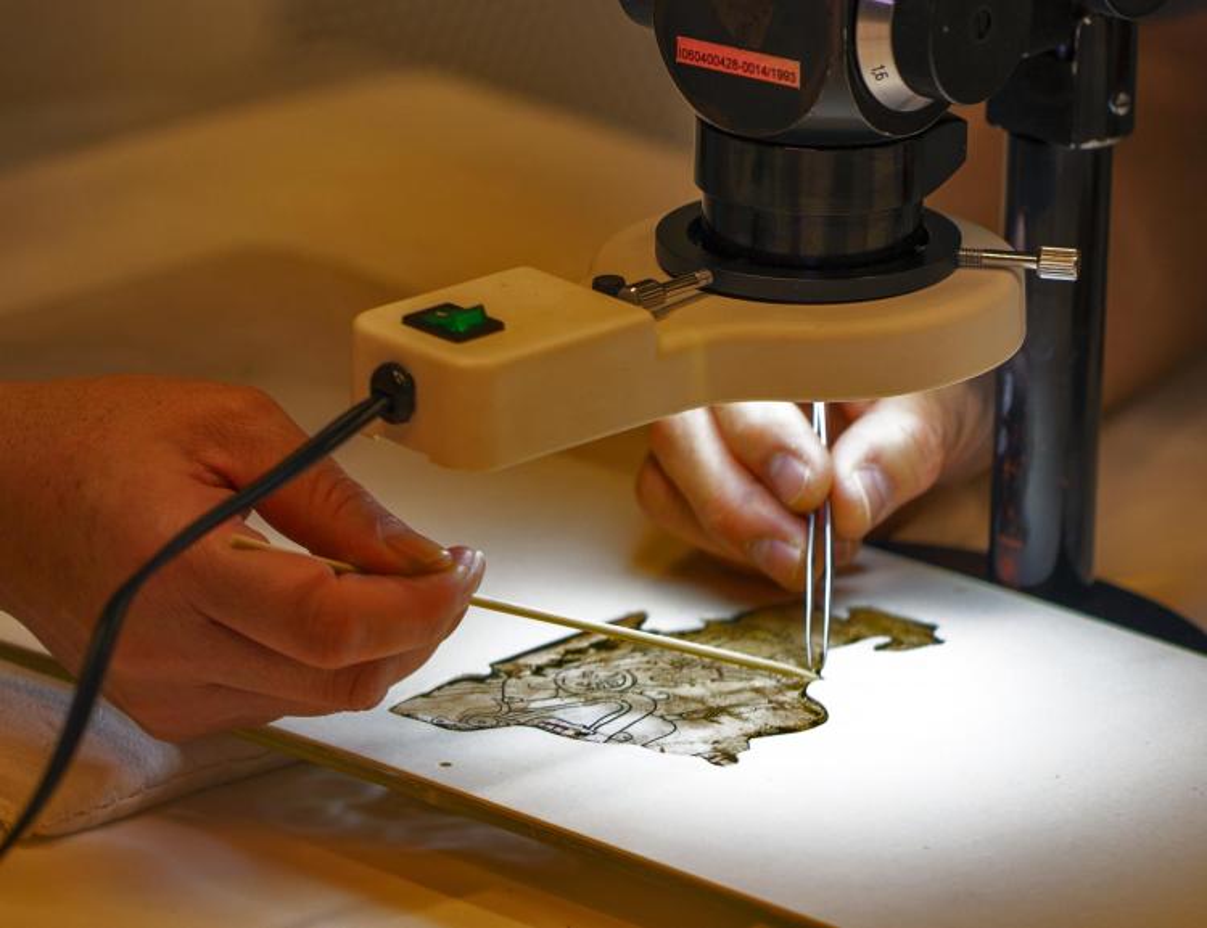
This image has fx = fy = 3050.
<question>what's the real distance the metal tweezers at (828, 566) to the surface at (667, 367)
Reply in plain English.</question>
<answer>The segment joining the metal tweezers at (828, 566) and the surface at (667, 367) has a length of 0.139 meters.</answer>
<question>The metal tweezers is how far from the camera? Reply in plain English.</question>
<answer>The metal tweezers lies at roughly 0.795 meters from the camera.</answer>
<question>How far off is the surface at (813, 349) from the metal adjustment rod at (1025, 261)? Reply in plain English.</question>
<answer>The real-world distance between the metal adjustment rod at (1025, 261) and the surface at (813, 349) is approximately 0.059 meters.</answer>
